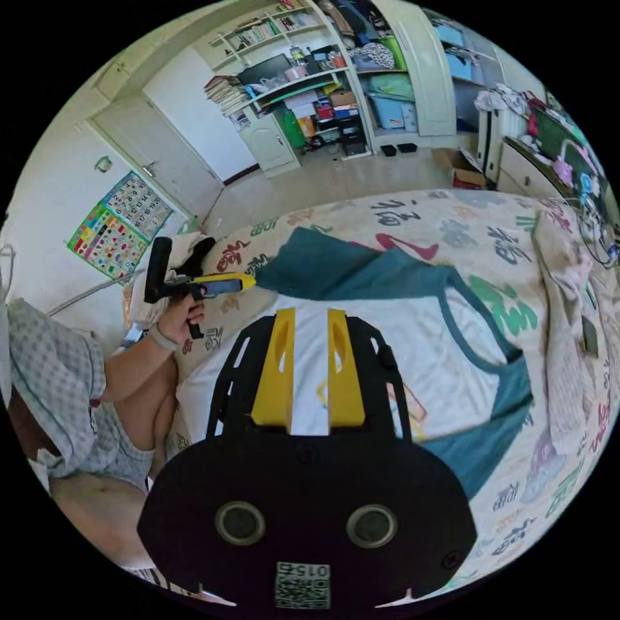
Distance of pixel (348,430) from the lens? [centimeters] Approximately 6 cm.
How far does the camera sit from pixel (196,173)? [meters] It's about 1.48 m away.
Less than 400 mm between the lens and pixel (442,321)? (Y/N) Y
